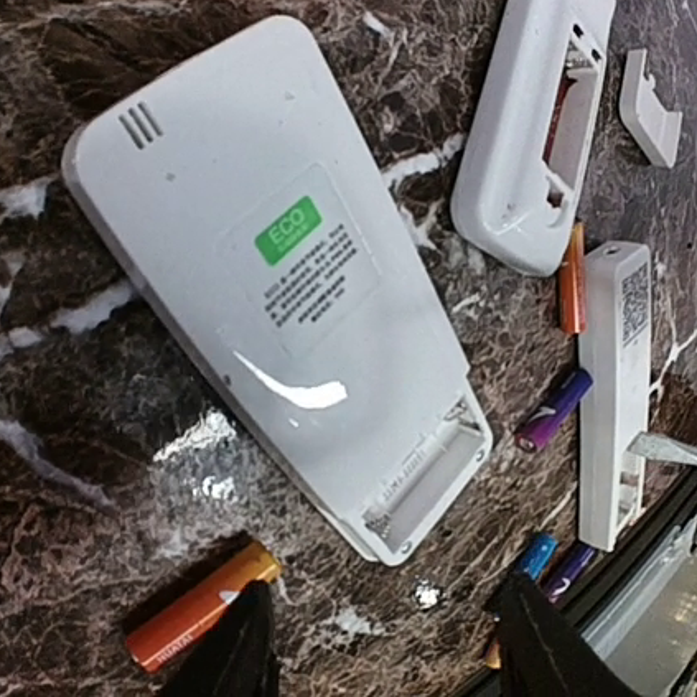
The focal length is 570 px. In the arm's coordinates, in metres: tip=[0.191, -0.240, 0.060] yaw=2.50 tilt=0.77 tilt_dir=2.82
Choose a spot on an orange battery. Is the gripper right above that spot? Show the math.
Orange battery: at (198, 610)
Going straight down, the gripper lands at: (247, 499)
Offset right in the picture ≈ -0.021 m
Offset up in the picture ≈ -0.021 m
Picture right, in the arm's axes = (cos(yaw), sin(yaw)) = (cos(2.50), sin(2.50)) = (-0.801, 0.598)
Picture up, in the arm's axes = (-sin(yaw), cos(yaw)) = (-0.598, -0.801)
Move = offset right × picture right + offset up × picture up = -0.021 × (-0.801, 0.598) + (-0.021) × (-0.598, -0.801) = (0.029, 0.004) m
Goal = tip + move = (0.191, -0.240) + (0.029, 0.004) = (0.220, -0.236) m
Distance to move = √(0.029² + 0.004²) = 0.029 m
Lined up (within 0.02 m)? 0.029 ≥ 0.02, so no
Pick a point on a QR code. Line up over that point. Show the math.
QR code: at (638, 284)
Going straight down, the gripper lands at: (247, 499)
Offset right in the picture ≈ 0.162 m
Offset up in the picture ≈ 0.036 m
Picture right, in the arm's axes = (cos(yaw), sin(yaw)) = (cos(2.50), sin(2.50)) = (-0.801, 0.598)
Picture up, in the arm's axes = (-sin(yaw), cos(yaw)) = (-0.598, -0.801)
Move = offset right × picture right + offset up × picture up = 0.162 × (-0.801, 0.598) + 0.036 × (-0.598, -0.801) = (-0.151, 0.068) m
Goal = tip + move = (0.191, -0.240) + (-0.151, 0.068) = (0.040, -0.172) m
Distance to move = √((-0.151)² + 0.068²) = 0.166 m
Lined up before the move (within 0.02 m)? 0.166 ≥ 0.02, so no
